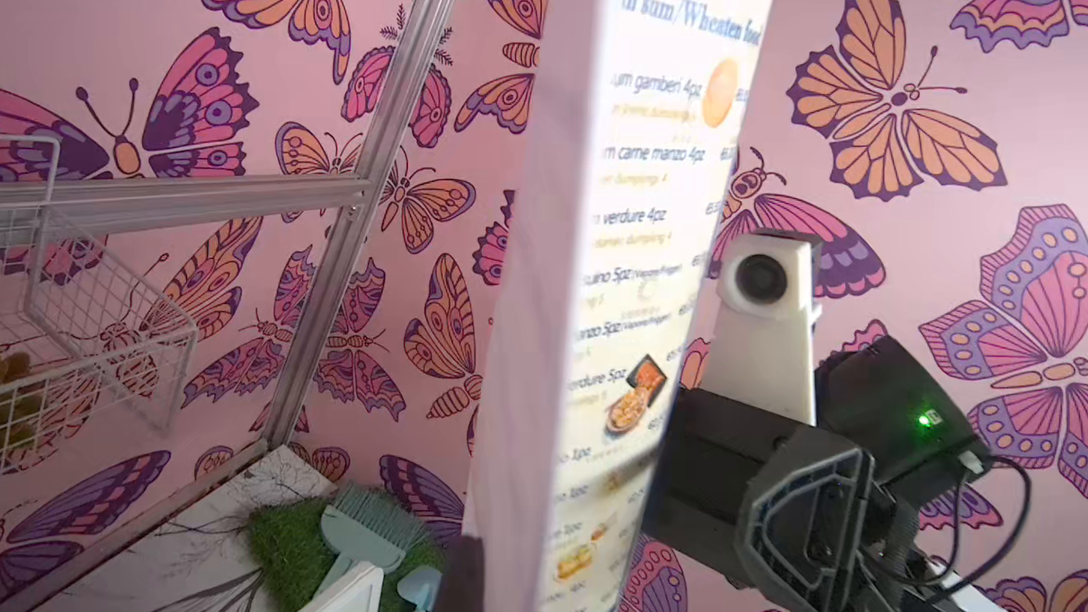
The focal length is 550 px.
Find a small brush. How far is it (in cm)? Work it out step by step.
Pixel: (369, 528)
Edge pixels: (321, 520), (389, 571)
Apparent size = sqrt((389 - 321)^2 + (571 - 520)^2) = 85 px
Real size ≈ 10.7 cm
Depth = focal length * real size / apparent size = 550 * 10.7 / 85 = 69.2 cm
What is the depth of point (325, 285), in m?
0.79
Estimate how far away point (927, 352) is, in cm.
57.3
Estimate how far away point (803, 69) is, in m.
0.58
